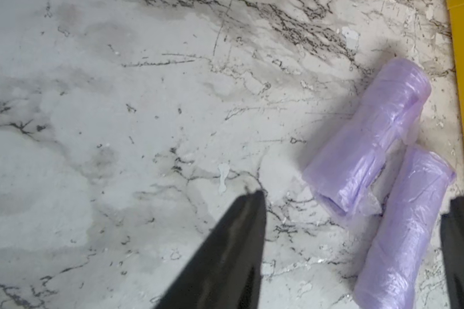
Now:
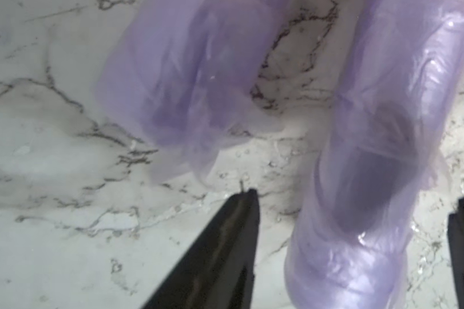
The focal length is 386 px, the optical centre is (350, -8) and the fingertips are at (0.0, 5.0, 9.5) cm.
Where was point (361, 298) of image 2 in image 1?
[400, 306]
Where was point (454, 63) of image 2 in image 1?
[441, 193]
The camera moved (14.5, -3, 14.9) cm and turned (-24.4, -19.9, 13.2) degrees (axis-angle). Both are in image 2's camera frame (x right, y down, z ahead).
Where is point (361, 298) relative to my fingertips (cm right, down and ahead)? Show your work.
Same point in image 1: (400, 306)
Lens distortion: small
With the camera's turn undone = (400, 306) rotated by (24.4, 19.9, -13.2) degrees = (572, 84)
Parallax in y = 84 − 298 = -214 px
Pixels from centre = 84 − (-8) = 92 px
Depth = (focal length × move down − pixels from centre × move ahead) ÷ parallax = (386 × (-3) − 92 × 14.9) ÷ (-214) = (-1158 − 1370.8) ÷ (-214) = -2528.8 ÷ (-214) = 11.8 cm
Right of the camera ≈ 0.3 cm
Down from the camera ≈ 8.8 cm
Offset = (right, down, depth) − fingertips = (0.3, 8.8, 11.8) − (0.0, 5.0, 9.5) = (0.3, 3.8, 2.3) cm
Would the fingertips close on that exact spot? no
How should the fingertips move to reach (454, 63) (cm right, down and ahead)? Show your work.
Same point in image 1: (441, 193)
Lens distortion: small
With the camera's turn undone = (441, 193) rotated by (24.4, 19.9, -13.2) degrees = (611, -13)
Parallax in x = 611 − 454 = 157 px
Pixels from centre = 611 − 350 = 261 px
Depth = (focal length × move right − pixels from centre × move ahead) ÷ parallax = (386 × 14.5 − 261 × 14.9) ÷ 157 = (5597 − 3888.9) ÷ 157 = 1708.1 ÷ 157 = 10.9 cm
Right of the camera = (x − centre x) × depth ÷ focal length = (454 − 350) × 10.9 ÷ 386 = 2.9 cm
Down from the camera = (y − centre y) × depth ÷ focal length = (63 − (-8)) × 10.9 ÷ 386 = 2.0 cm
Offset = (right, down, depth) − fingertips = (2.9, 2.0, 10.9) − (0.0, 5.0, 9.5) = (2.9, -3.0, 1.4) cm
Would the fingertips close on that exact spot? no
